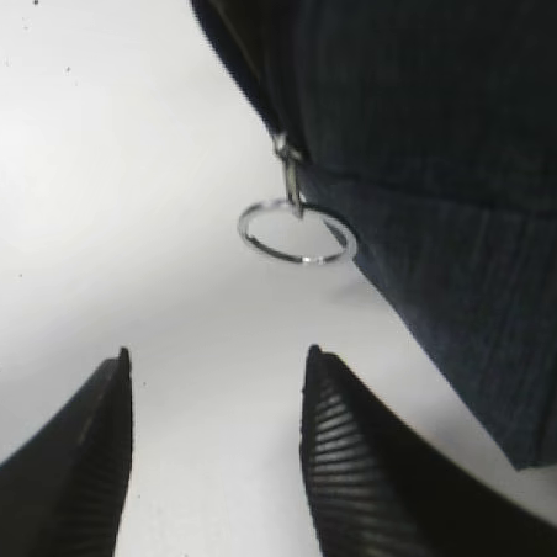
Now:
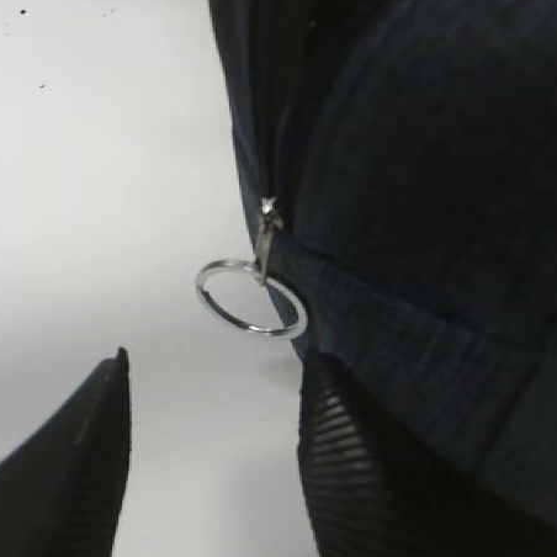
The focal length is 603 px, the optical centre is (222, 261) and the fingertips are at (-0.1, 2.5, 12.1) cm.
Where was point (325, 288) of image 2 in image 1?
[360, 206]
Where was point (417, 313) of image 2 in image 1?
[457, 208]
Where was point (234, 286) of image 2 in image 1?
[274, 225]
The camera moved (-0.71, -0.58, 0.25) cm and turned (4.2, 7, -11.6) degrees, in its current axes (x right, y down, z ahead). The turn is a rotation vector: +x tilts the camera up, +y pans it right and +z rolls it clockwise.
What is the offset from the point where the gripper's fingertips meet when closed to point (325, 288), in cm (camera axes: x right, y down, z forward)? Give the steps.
Same point in image 1: (360, 206)
Lens distortion: small
Corrected for the turn = (360, 206) rotated by (-4.2, -7, 11.6) degrees = (288, 272)
Shift in x = 288 - 325 = -37 px
Pixels from centre = 288 - 222 = 66 px
Depth = (focal length * move right - pixels from centre * move ahead) / shift = (603 * (-0.71) - 66 * 0.25) / (-37) = (-428.13 - 16.5) / (-37) = -444.63 / (-37) = 12.0 cm
Right of the camera = (x - centre x) * depth / focal length = (325 - 222) * 12.0 / 603 = 2.0 cm
Down from the camera = (y - centre y) * depth / focal length = (288 - 261) * 12.0 / 603 = 0.5 cm
Offset = (right, down, depth) - fingertips = (2.0, 0.5, 12.0) - (-0.1, 2.5, 12.1) = (2.1, -2.0, -0.1) cm
Is that point where the fingertips would close? no
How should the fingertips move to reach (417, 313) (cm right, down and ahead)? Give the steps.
Same point in image 1: (457, 208)
Lens distortion: small
Corrected for the turn = (457, 208) rotated by (-4.2, -7, 11.6) degrees = (377, 292)
Shift in x = 377 - 417 = -40 px
Pixels from centre = 377 - 222 = 155 px
Depth = (focal length * move right - pixels from centre * move ahead) / shift = (603 * (-0.71) - 155 * 0.25) / (-40) = (-428.13 - 38.75) / (-40) = -466.88 / (-40) = 11.7 cm
Right of the camera = (x - centre x) * depth / focal length = (417 - 222) * 11.7 / 603 = 3.8 cm
Down from the camera = (y - centre y) * depth / focal length = (313 - 261) * 11.7 / 603 = 1.0 cm
Offset = (right, down, depth) - fingertips = (3.8, 1.0, 11.7) - (-0.1, 2.5, 12.1) = (3.9, -1.5, -0.4) cm
Is that point where the fingertips would close? maybe
